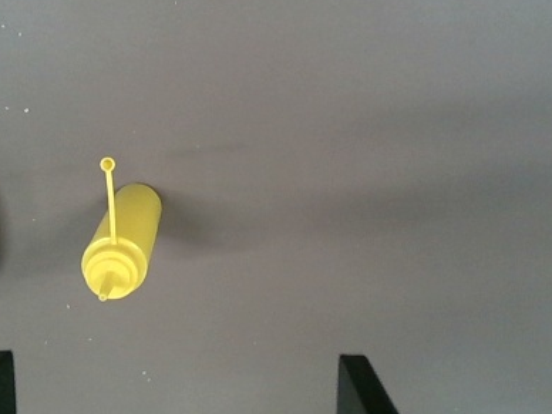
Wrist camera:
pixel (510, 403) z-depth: 63.9cm
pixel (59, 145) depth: 49.5cm
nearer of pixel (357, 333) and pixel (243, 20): pixel (243, 20)
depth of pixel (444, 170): 54.5cm
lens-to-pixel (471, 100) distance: 52.6cm
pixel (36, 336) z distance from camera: 55.6cm
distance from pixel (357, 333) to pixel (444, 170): 18.9cm
